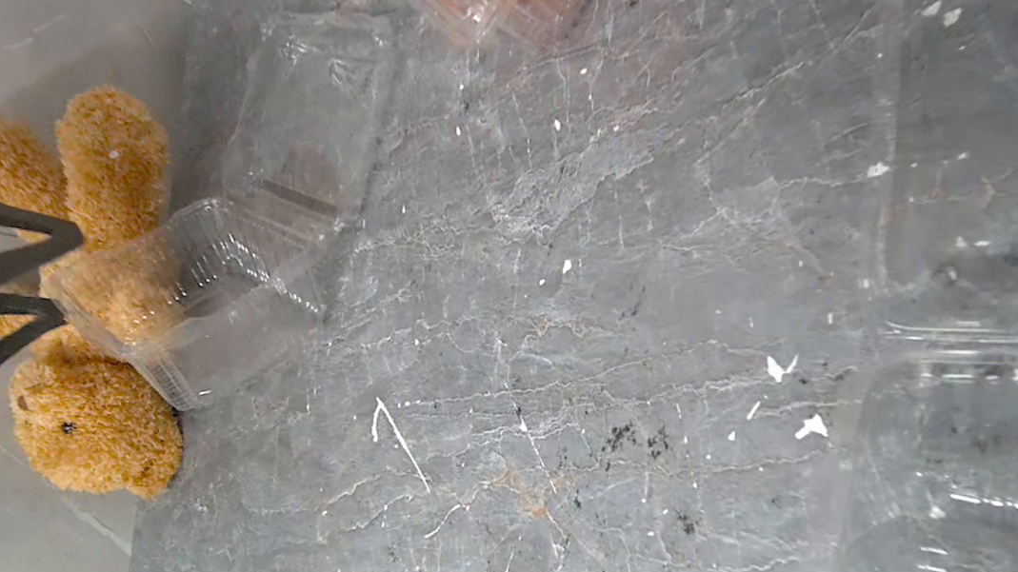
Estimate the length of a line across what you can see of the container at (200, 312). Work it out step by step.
True size: about 18.6 cm
Edges: (99, 347), (327, 247)
Size in pixels = sqrt((327 - 99)^2 + (347 - 247)^2) = 249 px
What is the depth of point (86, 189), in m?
0.477
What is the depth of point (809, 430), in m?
0.237
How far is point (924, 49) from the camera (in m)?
0.224
